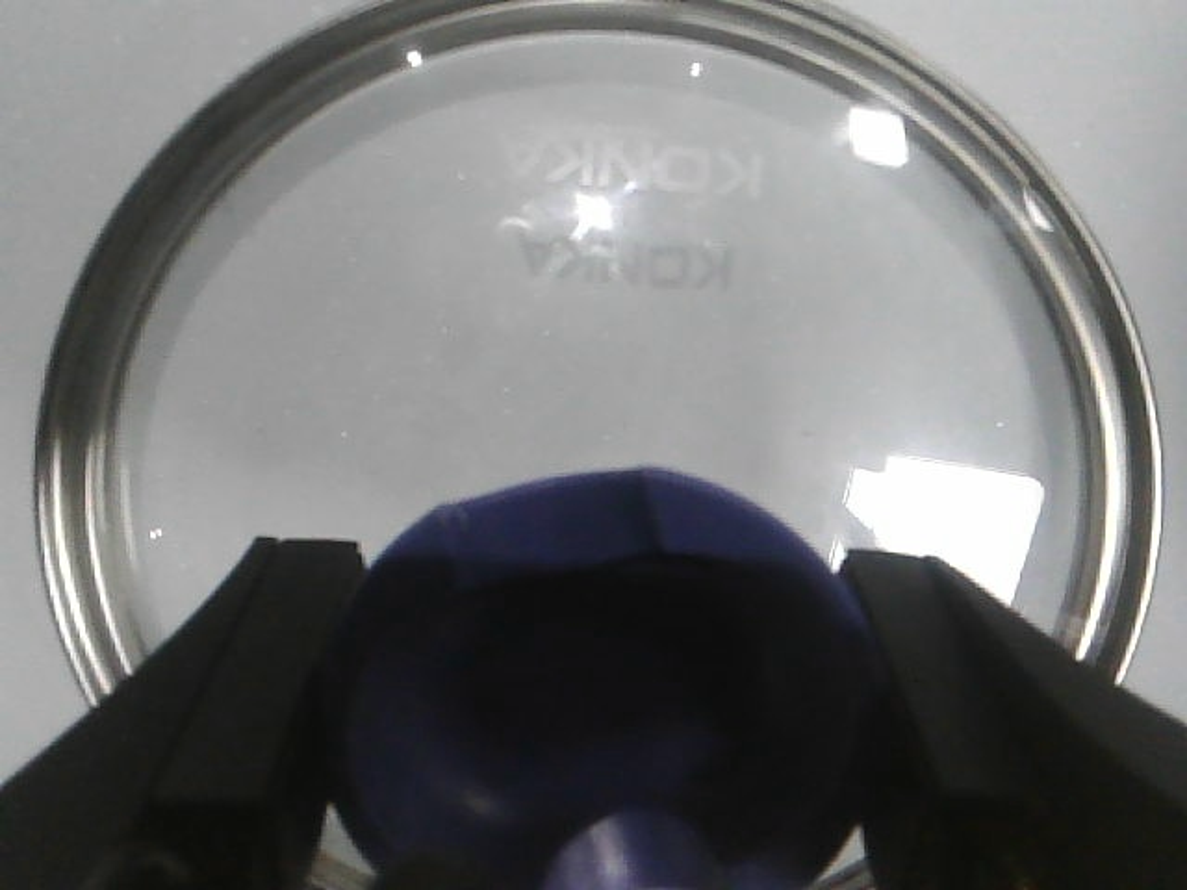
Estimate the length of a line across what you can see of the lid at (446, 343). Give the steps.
Actual size ≈ 16.5 cm
Endpoints: (56, 353), (1132, 326)
Size in pixels = √((1132 - 56)² + (353 - 326)²) = 1076 px
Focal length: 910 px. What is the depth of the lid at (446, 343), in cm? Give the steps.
Depth = focal length · actual size / size in pixels = 910 · 16.5 / 1076 = 14.0 cm
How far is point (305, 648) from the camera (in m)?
0.088
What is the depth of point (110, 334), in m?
0.144
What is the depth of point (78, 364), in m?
0.144
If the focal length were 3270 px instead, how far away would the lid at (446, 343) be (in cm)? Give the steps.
Depth = focal length · actual size / size in pixels = 3270 · 16.5 / 1076 = 50.1 cm
